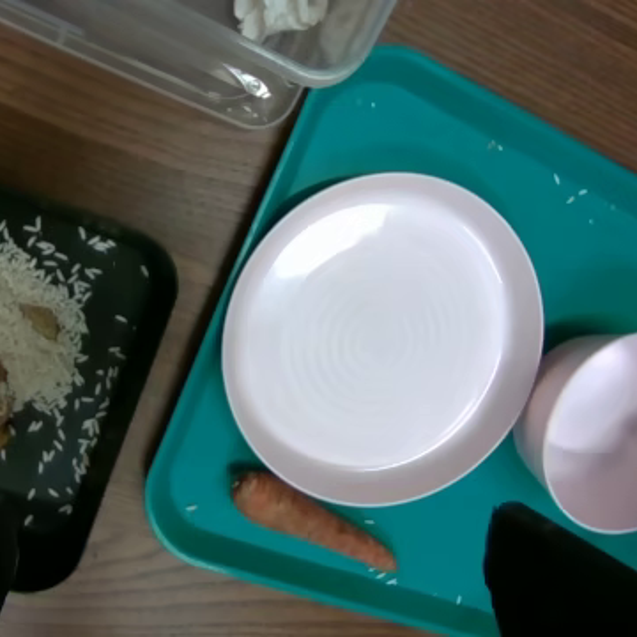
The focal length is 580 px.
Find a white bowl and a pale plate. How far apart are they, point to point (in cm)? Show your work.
White bowl: at (627, 399), depth: about 35.1 cm
Pale plate: at (383, 326), depth: about 32.9 cm
Offset in the image plane: about 16.2 cm
Depth offset = 35.1 - 32.9 = 2.2 cm
Total distance = sqrt(offset in the image plane^2 + depth offset^2) = sqrt(16.2^2 + 2.2^2) = 16.3 cm
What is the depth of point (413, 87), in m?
0.30
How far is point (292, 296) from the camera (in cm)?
31.5
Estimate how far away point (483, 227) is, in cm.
32.1
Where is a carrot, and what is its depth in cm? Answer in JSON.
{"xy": [273, 505], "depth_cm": 31.2}
